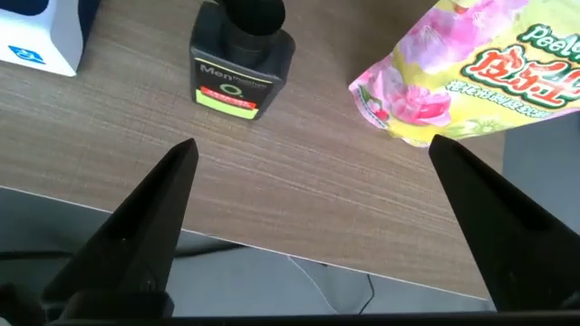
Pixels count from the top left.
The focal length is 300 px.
What distance is the surface at column 141, row 301 from the camera at? Use inches. Digits only. -> 2.4
Work out how far the surface at column 77, row 61 is from the camera's viewpoint. Use inches. Digits only. -> 9.7
Give me the depth of the surface at column 120, row 25. Use inches. Digits only. -> 10.5
